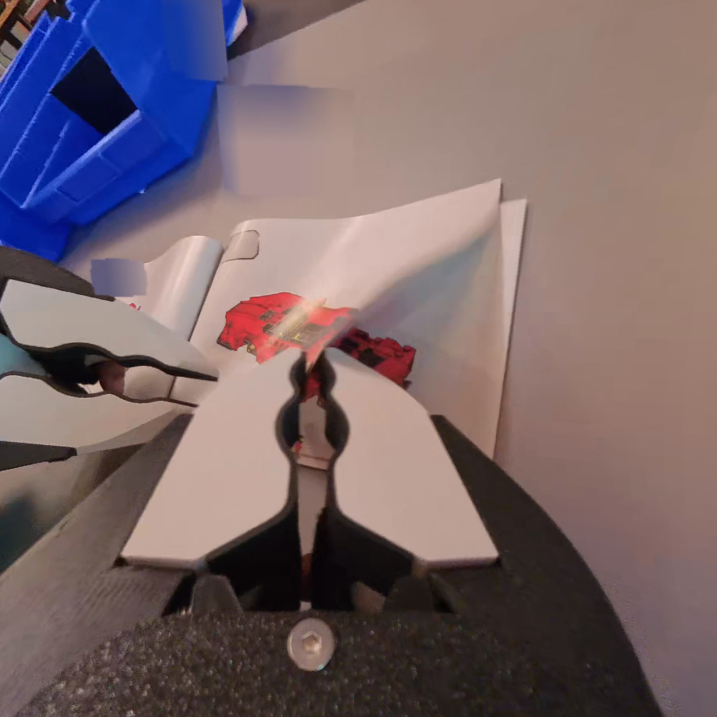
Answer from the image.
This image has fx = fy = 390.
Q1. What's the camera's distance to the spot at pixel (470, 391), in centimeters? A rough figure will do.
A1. Roughly 15 cm.

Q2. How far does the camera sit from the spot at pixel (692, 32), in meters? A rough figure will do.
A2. The camera is 0.17 m from the spot at pixel (692, 32).

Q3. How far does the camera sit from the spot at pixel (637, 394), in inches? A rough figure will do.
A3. It's 5 in away.

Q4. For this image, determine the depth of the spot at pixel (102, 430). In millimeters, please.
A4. Close to 147 mm.

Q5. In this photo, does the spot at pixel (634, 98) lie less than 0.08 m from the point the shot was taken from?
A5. no

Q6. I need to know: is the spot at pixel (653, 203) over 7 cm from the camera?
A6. yes

